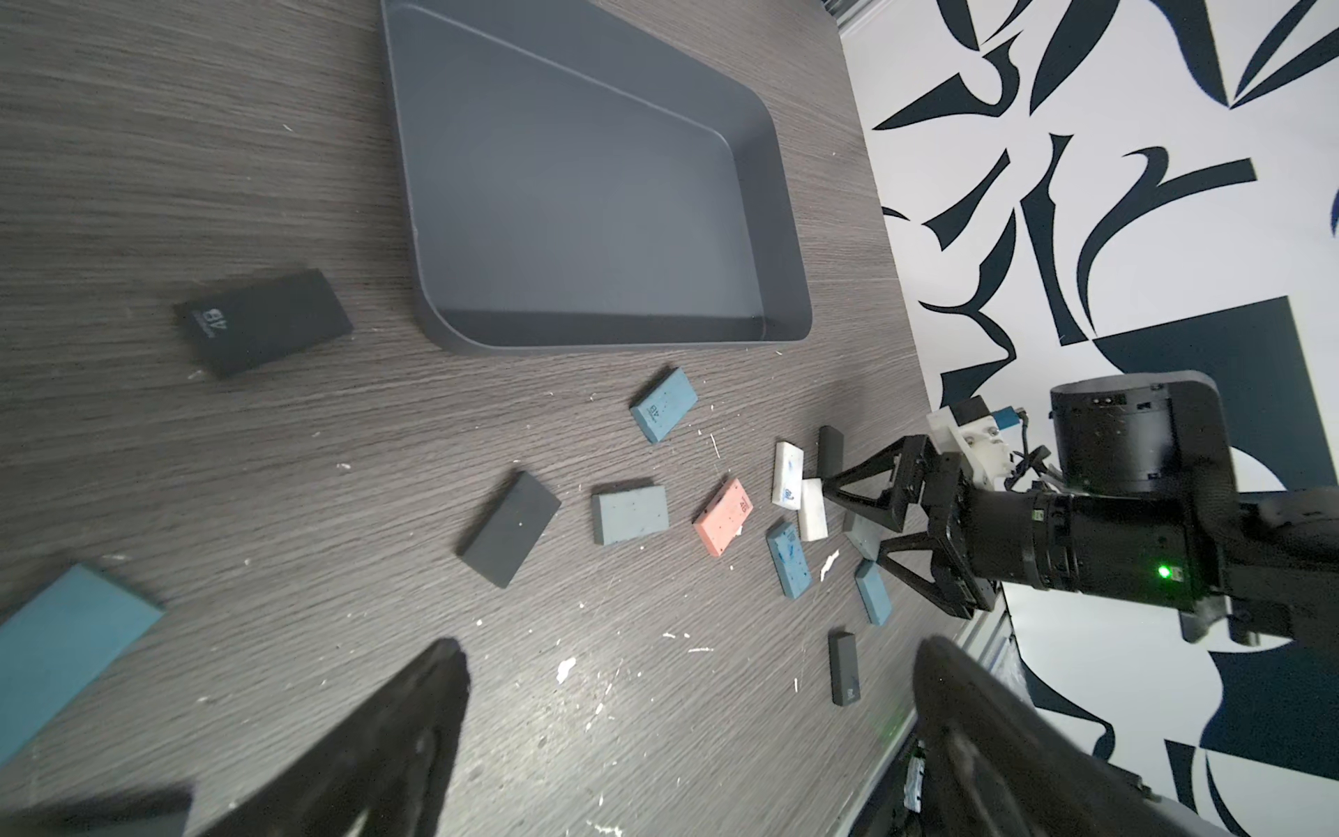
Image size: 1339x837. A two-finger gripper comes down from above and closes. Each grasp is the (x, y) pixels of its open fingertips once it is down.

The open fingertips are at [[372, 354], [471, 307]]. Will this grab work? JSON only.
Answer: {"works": true}

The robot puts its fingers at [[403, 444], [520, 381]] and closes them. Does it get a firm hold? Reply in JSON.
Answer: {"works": false, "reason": "misses"}

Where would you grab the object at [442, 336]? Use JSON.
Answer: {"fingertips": [[392, 349], [455, 312]]}

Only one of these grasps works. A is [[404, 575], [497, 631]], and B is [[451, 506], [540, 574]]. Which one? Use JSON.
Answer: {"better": "B", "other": "misses"}

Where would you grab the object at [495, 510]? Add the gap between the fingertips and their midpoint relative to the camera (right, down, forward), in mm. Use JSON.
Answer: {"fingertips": [[469, 495], [544, 557]], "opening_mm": 47, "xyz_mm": [-83, 56, 222]}

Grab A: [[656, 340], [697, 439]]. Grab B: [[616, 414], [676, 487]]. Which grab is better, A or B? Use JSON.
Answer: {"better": "A", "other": "slips"}

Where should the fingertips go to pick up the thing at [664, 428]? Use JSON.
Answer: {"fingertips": [[642, 372], [681, 437]]}

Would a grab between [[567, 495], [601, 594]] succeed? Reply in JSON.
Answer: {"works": false, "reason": "slips"}

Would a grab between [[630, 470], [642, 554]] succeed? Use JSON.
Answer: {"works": true}

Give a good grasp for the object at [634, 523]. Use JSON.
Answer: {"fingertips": [[623, 470], [632, 557]]}

